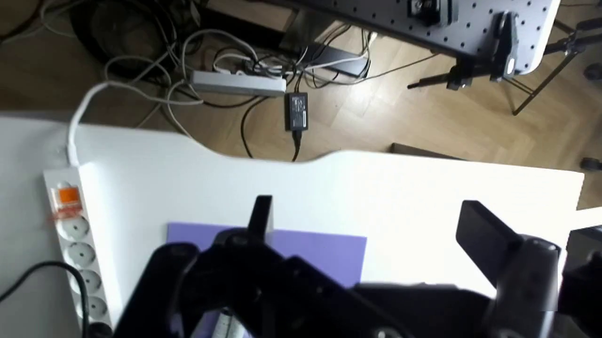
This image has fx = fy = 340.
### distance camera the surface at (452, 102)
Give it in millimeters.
~1363 mm

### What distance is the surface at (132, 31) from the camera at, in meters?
~1.10 m

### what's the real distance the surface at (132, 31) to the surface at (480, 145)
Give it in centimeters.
~136 cm

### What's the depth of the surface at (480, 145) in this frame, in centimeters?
~142 cm

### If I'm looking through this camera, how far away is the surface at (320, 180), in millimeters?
~561 mm

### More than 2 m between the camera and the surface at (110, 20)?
no

